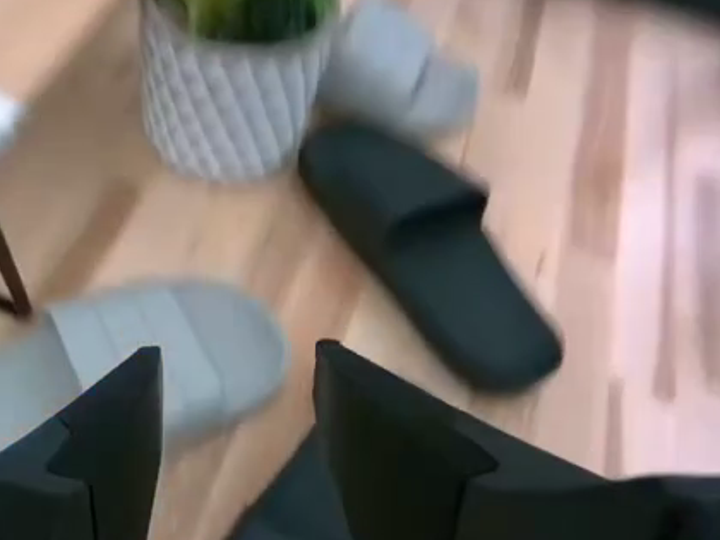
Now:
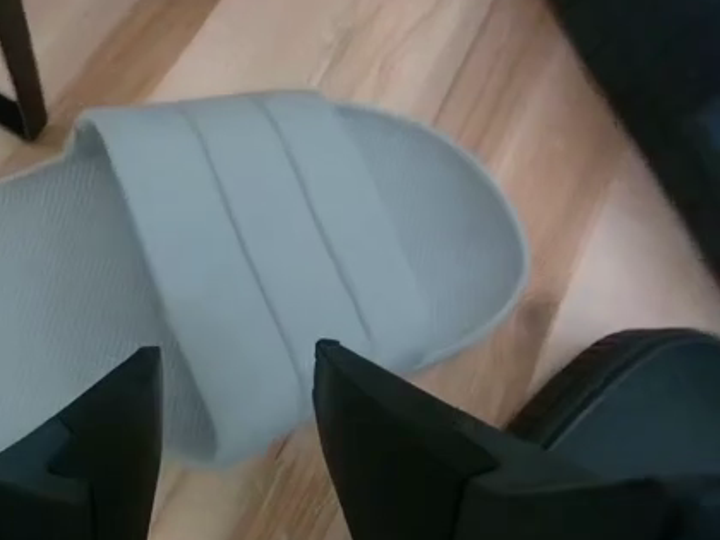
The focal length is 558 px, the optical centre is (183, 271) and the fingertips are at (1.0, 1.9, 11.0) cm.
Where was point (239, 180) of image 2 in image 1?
[118, 333]
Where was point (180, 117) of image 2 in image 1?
[89, 306]
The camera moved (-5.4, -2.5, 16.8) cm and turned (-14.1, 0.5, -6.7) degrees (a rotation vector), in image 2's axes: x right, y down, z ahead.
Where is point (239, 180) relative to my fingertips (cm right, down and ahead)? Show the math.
Match in image 1: (118, 333)
Lens distortion: small
With the camera's turn undone = (118, 333) rotated by (14.1, -0.5, 6.7) degrees = (114, 187)
Parallax in x = 114 - 239 = -125 px
Pixels from centre = 114 - 183 = -69 px
Depth = (focal length · move right - pixels from centre · move ahead) / parallax = (558 · (-5.4) - (-69) · 16.8) / (-125) = (-3013.2 - (-1159.2)) / (-125) = -1854 / (-125) = 14.8 cm
Right of the camera = (x - centre x) · depth / focal length = (239 - 183) · 14.8 / 558 = 1.5 cm
Down from the camera = (y - centre y) · depth / focal length = (180 - 271) · 14.8 / 558 = -2.4 cm
From the fingertips = (right, down, depth) - fingertips = (1.5, -2.4, 14.8) - (1.0, 1.9, 11.0) = (0.5, -4.3, 3.8) cm
Is that point where the fingertips would close? no
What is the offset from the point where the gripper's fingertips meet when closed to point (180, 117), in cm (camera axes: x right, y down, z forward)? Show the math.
Match in image 1: (89, 306)
Lens distortion: small
With the camera's turn undone = (89, 306) rotated by (14.1, -0.5, 6.7) degrees = (87, 156)
Parallax in x = 87 - 180 = -93 px
Pixels from centre = 87 - 183 = -96 px
Depth = (focal length · move right - pixels from centre · move ahead) / parallax = (558 · (-5.4) - (-96) · 16.8) / (-93) = (-3013.2 - (-1612.8)) / (-93) = -1400.4 / (-93) = 15.1 cm
Right of the camera = (x - centre x) · depth / focal length = (180 - 183) · 15.1 / 558 = -0.1 cm
Down from the camera = (y - centre y) · depth / focal length = (117 - 271) · 15.1 / 558 = -4.2 cm
From the fingertips = (right, down, depth) - fingertips = (-0.1, -4.2, 15.1) - (1.0, 1.9, 11.0) = (-1.1, -6.1, 4.1) cm
Is that point where the fingertips would close? no
